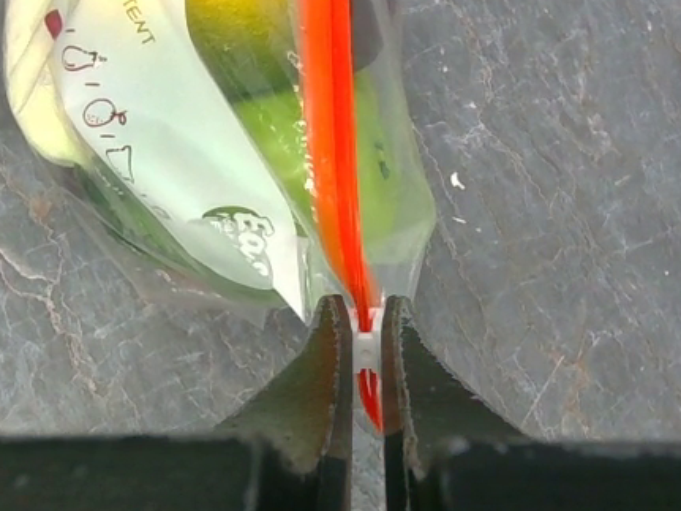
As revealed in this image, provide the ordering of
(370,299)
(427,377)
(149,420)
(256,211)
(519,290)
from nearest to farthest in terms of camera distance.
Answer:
1. (427,377)
2. (370,299)
3. (256,211)
4. (149,420)
5. (519,290)

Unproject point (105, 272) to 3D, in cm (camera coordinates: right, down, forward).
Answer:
(-11.2, 0.8, 33.3)

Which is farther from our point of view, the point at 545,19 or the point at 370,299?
the point at 545,19

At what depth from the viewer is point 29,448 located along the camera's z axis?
35 mm

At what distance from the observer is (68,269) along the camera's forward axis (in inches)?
12.96

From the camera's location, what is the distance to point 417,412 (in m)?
0.08

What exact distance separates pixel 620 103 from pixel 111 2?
344mm

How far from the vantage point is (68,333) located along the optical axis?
1.075 ft

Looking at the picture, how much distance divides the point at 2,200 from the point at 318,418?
28.8cm

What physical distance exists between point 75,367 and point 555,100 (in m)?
0.30

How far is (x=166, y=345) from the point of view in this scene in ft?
1.11

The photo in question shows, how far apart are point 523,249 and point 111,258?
0.23m

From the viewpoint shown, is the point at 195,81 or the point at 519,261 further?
the point at 519,261

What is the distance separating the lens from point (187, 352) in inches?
13.44

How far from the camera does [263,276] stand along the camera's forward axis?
6.26 inches

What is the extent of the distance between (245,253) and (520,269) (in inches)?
10.51

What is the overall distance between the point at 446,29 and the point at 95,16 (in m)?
0.26

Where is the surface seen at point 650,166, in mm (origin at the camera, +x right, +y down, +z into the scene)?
(198, -56, 424)

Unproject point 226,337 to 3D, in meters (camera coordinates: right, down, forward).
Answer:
(-0.056, 0.041, 0.347)

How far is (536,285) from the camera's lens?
0.40 m

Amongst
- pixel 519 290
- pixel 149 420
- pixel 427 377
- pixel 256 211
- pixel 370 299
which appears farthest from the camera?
pixel 519 290

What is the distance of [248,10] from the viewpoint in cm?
16.0

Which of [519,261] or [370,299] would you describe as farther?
[519,261]
